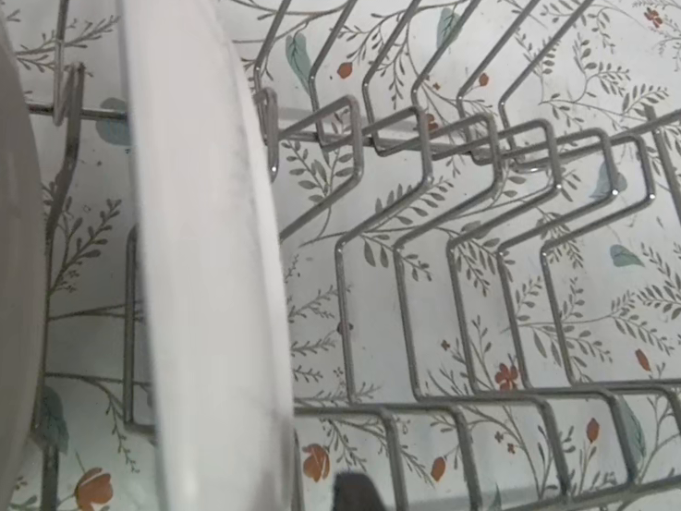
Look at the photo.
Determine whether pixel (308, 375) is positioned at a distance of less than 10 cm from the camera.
Nope
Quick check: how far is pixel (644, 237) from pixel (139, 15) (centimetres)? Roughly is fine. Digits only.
34
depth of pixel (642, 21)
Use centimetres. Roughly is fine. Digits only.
41
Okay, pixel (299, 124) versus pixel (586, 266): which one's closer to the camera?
pixel (299, 124)
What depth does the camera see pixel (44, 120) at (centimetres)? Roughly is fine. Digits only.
22
